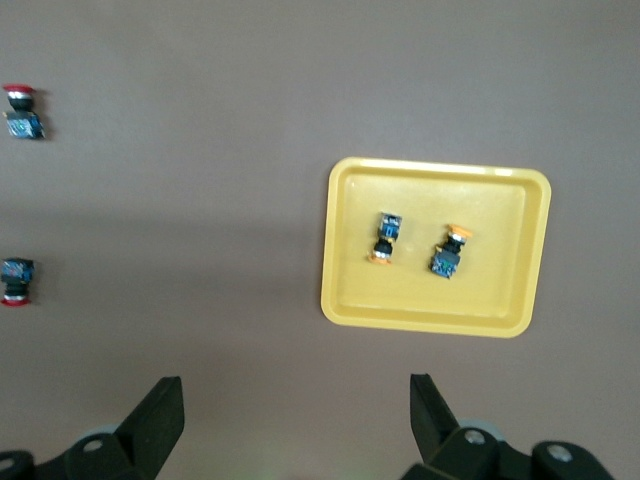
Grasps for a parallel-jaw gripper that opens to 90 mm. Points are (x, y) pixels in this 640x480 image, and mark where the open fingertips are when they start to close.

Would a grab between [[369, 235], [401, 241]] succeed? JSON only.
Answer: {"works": true}

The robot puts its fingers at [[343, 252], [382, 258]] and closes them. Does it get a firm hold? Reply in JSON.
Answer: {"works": false, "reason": "finger_hits_object"}

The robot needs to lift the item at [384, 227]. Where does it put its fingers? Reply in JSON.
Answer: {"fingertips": [[371, 235], [400, 241]]}

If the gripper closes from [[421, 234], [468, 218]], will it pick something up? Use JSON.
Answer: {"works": false, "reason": "slips"}

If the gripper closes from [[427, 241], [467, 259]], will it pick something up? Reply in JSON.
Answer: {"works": true}

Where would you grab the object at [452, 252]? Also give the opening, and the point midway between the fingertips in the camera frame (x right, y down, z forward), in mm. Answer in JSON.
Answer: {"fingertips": [[433, 242], [463, 257]], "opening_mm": 53, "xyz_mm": [200, 13, 615]}

